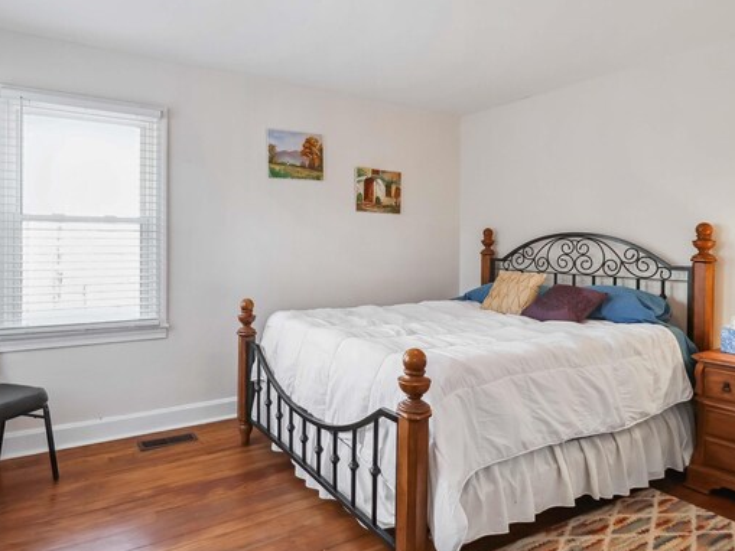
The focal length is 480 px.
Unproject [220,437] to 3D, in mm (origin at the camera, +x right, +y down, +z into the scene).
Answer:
(-949, 1038, 3077)

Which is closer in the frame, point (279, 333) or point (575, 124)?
point (279, 333)

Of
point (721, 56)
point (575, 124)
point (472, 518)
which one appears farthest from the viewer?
point (575, 124)

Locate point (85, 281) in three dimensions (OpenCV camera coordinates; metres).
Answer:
(-1.75, 0.04, 2.90)

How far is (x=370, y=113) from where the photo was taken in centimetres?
396

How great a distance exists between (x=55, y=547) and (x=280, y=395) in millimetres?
1152

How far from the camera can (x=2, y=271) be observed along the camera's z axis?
2.64m

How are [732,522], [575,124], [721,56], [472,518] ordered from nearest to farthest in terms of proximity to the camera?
[472,518]
[732,522]
[721,56]
[575,124]

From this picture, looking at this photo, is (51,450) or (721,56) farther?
(721,56)

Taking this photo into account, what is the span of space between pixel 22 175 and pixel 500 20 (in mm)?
2825

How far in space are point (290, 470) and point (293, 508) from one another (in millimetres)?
382

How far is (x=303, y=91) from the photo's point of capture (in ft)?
11.9

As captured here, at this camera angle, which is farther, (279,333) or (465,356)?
(279,333)

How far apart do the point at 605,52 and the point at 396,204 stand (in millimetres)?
1816

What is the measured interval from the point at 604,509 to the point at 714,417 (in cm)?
80

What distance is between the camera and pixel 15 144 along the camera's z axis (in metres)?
2.63

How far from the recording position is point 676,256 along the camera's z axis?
3.17 meters

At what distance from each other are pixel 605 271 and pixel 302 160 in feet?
7.69

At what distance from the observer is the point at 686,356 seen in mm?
2779

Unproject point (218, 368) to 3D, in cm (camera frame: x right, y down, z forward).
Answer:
(-106, 66, 340)

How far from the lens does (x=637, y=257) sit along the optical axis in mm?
3382

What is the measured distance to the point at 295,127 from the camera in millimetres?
3602

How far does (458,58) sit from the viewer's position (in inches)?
123
